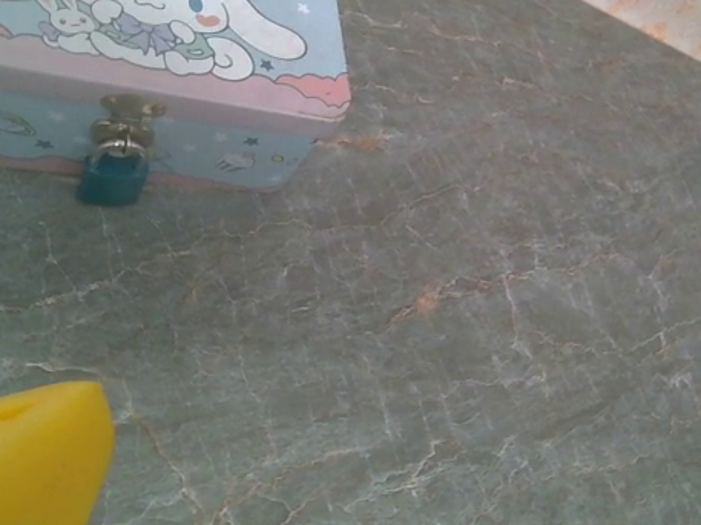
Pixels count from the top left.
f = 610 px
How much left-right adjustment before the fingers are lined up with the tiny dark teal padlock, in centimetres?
Left by 11.9 cm

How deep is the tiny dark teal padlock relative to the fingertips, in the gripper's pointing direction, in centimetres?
15.3 cm

